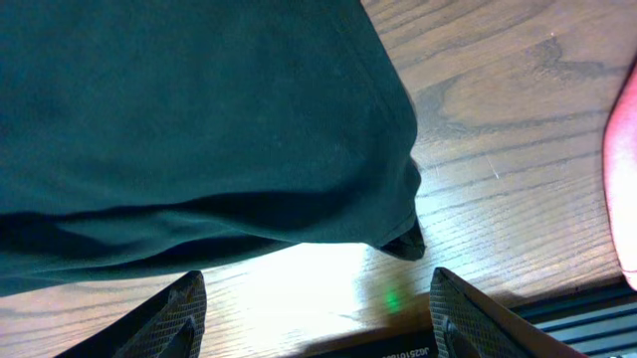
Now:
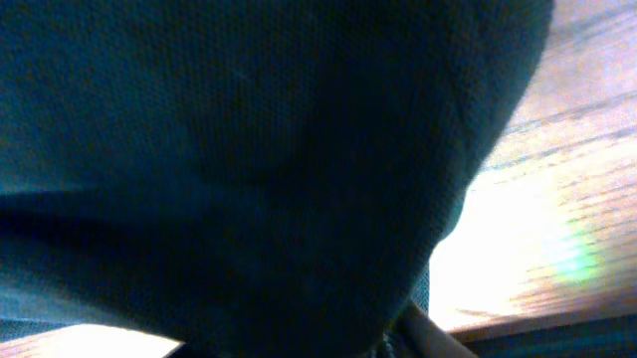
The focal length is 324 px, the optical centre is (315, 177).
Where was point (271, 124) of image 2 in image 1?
[244, 242]
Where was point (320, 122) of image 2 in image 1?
[255, 242]
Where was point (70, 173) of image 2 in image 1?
[192, 250]
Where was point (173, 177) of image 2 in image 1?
[218, 253]
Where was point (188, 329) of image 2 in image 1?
on the gripper
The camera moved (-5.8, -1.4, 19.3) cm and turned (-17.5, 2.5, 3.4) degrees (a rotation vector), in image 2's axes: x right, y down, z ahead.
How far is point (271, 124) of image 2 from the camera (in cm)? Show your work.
Match in image 1: (244, 242)
Lens distortion: small
Corrected for the turn = (244, 242) rotated by (17.5, -2.5, -3.4) degrees = (231, 147)
Parallax in x = 231 - 271 = -40 px
Pixels from centre = 231 - 315 = -84 px
Depth = (focal length · move right - pixels from centre · move ahead) / parallax = (324 · (-5.8) - (-84) · 19.3) / (-40) = (-1879.2 - (-1621.2)) / (-40) = -258 / (-40) = 6.5 cm
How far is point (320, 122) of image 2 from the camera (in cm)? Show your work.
Match in image 1: (255, 242)
Lens distortion: small
Corrected for the turn = (255, 242) rotated by (17.5, -2.5, -3.4) degrees = (242, 146)
Parallax in x = 242 - 320 = -78 px
Pixels from centre = 242 - 315 = -73 px
Depth = (focal length · move right - pixels from centre · move ahead) / parallax = (324 · (-5.8) - (-73) · 19.3) / (-78) = (-1879.2 - (-1408.9)) / (-78) = -470.3 / (-78) = 6.0 cm
